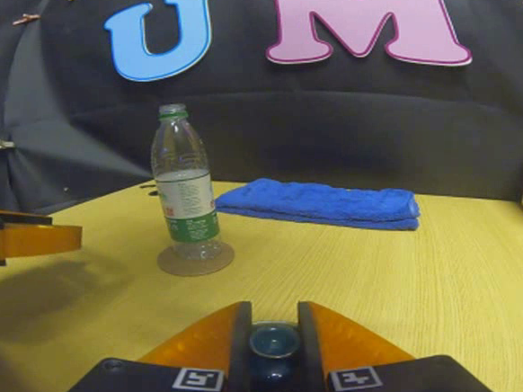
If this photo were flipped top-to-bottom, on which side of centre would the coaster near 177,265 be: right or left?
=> left
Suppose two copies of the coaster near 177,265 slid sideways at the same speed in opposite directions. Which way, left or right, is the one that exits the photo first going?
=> left
